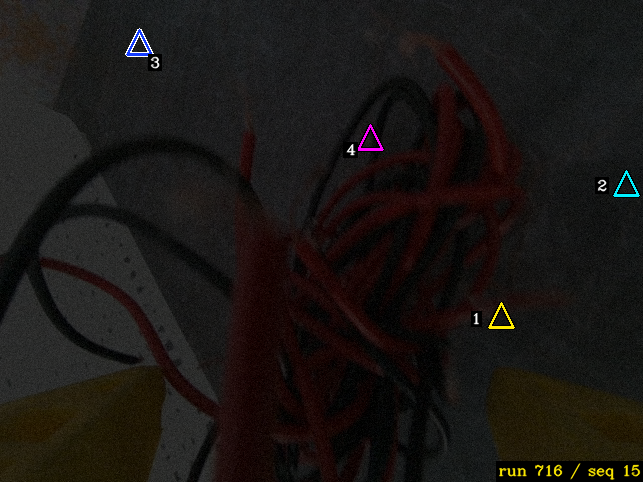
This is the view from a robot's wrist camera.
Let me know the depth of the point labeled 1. It's 12.0 centimeters away.
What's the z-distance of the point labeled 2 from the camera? The point labeled 2 sits about 10.0 centimeters away.
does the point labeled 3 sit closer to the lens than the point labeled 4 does No
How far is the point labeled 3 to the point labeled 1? About 22.4 centimeters.
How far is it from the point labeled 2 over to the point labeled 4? Close to 7.7 centimeters.
